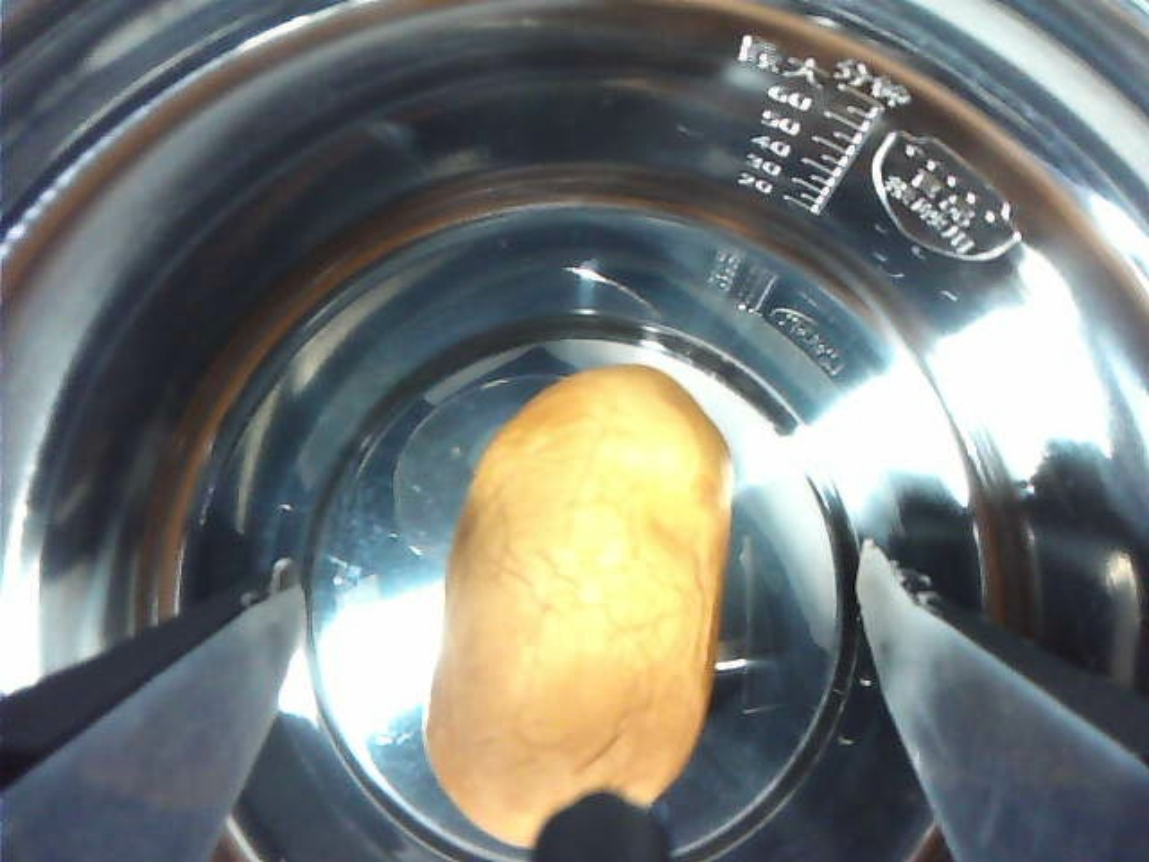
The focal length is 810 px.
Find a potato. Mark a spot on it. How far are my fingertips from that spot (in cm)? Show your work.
Where the fingertips would meet: pixel (587, 584), depth ≈ 13.4 cm
Potato: pixel (584, 602), depth ≈ 12.7 cm
Ahead = object depth - fingertip depth = 12.7 - 13.4 = -0.7 cm
Right of the fingertips ≈ -0.1 cm
Down from the fingertips ≈ 0.1 cm
Distance = √(ahead² + right² + down²) = √((-0.7)² + (-0.1)² + 0.1²) = 0.7 cm
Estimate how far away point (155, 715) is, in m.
0.077
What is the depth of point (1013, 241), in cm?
12.7
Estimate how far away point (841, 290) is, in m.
0.157
